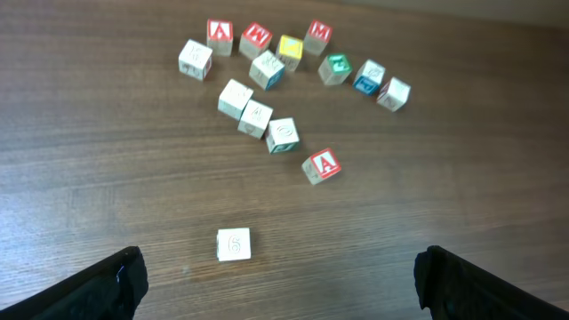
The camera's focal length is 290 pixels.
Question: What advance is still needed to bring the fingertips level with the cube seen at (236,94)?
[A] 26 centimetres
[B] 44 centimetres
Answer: [A] 26 centimetres

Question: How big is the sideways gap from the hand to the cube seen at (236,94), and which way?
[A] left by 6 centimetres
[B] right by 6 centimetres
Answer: [A] left by 6 centimetres

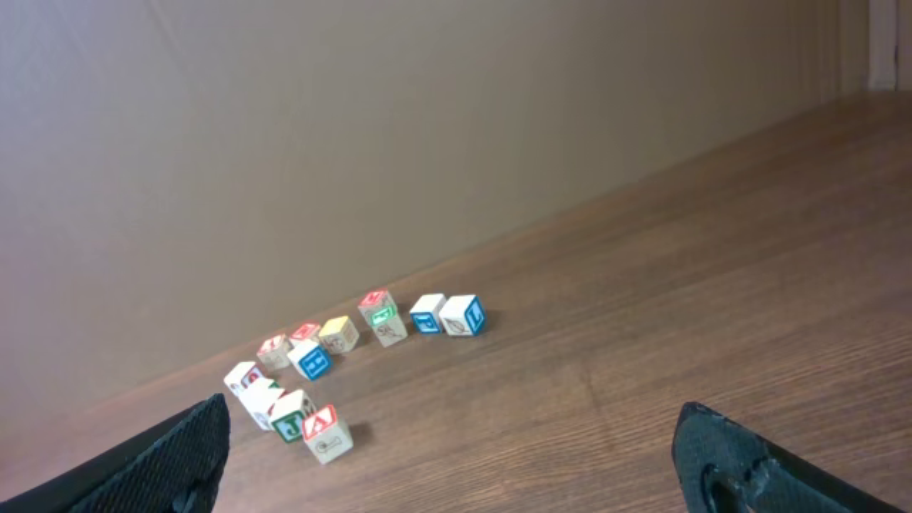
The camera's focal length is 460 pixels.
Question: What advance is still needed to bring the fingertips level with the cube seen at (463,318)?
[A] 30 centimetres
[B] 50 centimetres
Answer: [A] 30 centimetres

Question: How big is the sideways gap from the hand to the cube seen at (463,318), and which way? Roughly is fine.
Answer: right by 1 centimetre

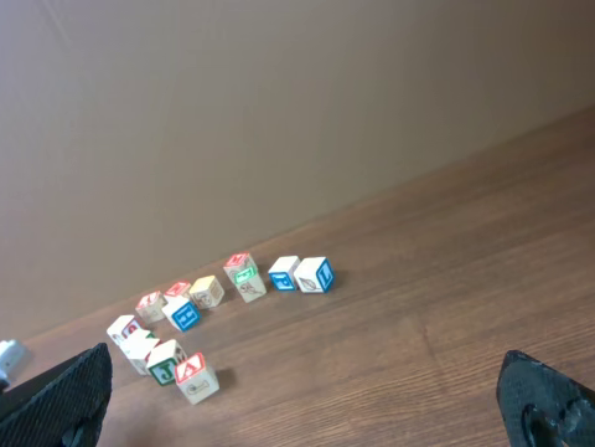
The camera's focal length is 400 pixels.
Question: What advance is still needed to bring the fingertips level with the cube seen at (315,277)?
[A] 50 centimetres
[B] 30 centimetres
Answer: [B] 30 centimetres

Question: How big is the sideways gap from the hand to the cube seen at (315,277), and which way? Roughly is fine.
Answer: right by 1 centimetre

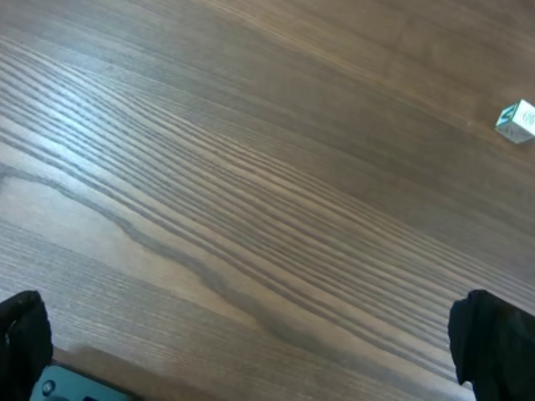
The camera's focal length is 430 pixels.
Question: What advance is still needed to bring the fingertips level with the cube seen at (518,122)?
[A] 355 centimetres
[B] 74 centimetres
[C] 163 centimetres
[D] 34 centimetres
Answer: [D] 34 centimetres

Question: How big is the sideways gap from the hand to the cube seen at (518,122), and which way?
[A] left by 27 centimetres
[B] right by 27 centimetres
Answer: [B] right by 27 centimetres

